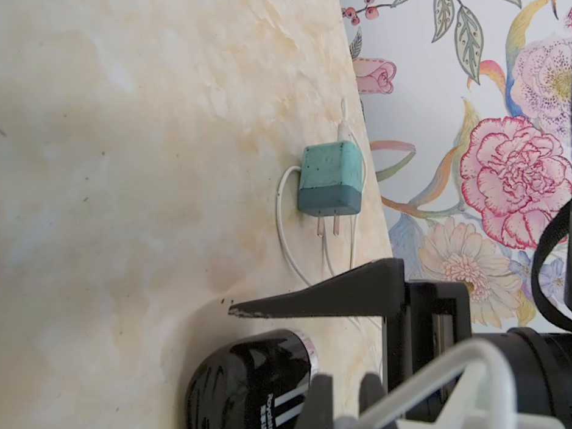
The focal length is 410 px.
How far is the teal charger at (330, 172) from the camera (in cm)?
27.7
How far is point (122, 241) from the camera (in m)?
0.161
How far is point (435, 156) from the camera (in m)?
0.535
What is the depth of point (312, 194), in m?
0.290
